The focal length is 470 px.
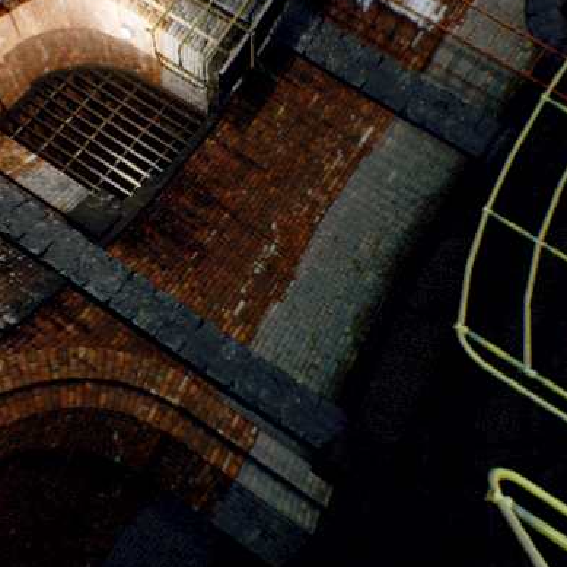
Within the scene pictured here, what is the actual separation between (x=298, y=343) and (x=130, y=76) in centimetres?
801

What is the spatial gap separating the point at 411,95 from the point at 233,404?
18.9ft

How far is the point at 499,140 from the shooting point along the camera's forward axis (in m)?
7.97

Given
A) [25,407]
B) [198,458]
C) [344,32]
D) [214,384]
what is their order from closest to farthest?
[25,407] → [198,458] → [214,384] → [344,32]

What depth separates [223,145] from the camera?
25.6 feet

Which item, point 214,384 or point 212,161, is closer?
point 214,384

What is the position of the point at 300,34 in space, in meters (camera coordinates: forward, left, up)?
(7.84, -0.26, 4.28)

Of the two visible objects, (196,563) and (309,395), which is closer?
(309,395)

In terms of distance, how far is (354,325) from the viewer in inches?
292

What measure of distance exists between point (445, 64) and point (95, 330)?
23.1 feet

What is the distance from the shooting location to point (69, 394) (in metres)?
5.24

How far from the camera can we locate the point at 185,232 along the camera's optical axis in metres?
7.18

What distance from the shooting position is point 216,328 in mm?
6452

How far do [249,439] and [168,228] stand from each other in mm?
3357

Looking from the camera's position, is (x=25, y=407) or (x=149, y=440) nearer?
(x=25, y=407)

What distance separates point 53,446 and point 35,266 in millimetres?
2356

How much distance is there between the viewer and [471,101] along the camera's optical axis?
8.09 meters

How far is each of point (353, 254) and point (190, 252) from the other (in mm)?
2667

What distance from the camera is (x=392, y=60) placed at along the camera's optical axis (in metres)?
8.05

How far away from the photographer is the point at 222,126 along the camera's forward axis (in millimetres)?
7864

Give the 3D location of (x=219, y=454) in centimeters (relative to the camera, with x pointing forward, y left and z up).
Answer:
(572, 81, -205)

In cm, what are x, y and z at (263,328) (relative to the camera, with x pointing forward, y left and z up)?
(691, 34, -65)

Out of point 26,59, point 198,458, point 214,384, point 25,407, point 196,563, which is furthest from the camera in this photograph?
point 26,59
